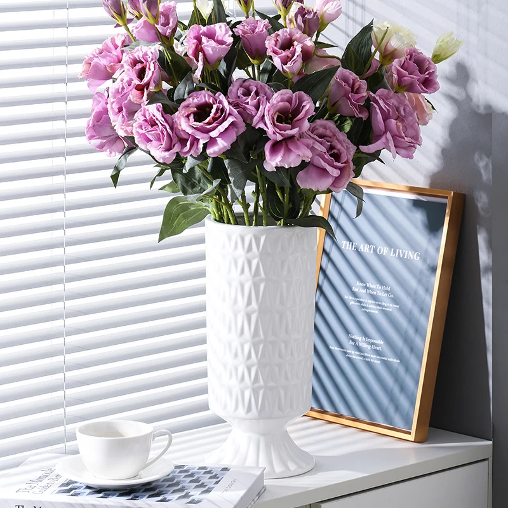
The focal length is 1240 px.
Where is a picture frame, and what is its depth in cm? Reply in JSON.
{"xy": [381, 310], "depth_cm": 176.2}
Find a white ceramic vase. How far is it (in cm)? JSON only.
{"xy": [261, 341], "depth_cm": 155.5}
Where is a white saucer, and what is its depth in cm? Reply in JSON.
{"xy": [89, 480], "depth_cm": 147.2}
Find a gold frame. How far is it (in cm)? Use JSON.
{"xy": [432, 319], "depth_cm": 169.8}
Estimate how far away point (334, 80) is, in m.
1.48
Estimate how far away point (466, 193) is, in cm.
171.7
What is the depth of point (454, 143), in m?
1.73
